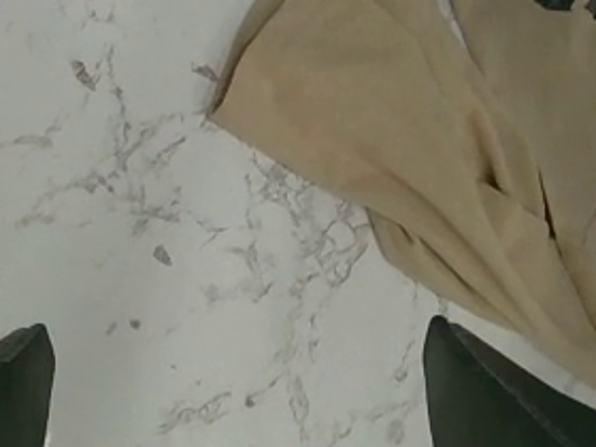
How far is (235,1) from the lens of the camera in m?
0.414

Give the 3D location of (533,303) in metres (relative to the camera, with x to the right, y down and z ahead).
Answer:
(0.139, 0.048, 0.505)

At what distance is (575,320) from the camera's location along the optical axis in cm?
53.9

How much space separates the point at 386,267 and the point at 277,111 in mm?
105

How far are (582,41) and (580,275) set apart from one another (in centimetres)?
15.7

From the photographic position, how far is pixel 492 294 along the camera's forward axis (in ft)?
1.602

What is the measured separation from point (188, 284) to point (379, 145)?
135mm

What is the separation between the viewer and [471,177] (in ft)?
1.569

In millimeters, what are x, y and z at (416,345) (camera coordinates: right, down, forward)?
(64, 67, 462)

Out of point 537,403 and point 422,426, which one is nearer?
point 537,403

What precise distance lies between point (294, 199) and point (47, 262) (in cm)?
13.3

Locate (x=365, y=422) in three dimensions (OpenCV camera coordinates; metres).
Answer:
(0.034, 0.104, 0.437)

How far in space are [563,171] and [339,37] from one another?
18.7 centimetres

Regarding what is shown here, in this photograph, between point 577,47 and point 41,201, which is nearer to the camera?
point 41,201

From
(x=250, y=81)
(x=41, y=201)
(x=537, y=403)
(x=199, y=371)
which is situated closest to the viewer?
(x=537, y=403)

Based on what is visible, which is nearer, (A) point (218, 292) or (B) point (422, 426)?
(A) point (218, 292)

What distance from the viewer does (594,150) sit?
1.865ft

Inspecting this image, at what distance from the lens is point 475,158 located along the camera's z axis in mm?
483

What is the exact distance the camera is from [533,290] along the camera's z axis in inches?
20.09

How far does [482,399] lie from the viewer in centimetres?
11.5

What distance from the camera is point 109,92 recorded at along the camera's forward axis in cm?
37.0

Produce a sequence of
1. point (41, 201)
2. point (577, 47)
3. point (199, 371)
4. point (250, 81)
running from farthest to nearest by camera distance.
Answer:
point (577, 47) → point (250, 81) → point (199, 371) → point (41, 201)

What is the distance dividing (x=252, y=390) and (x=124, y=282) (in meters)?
0.084
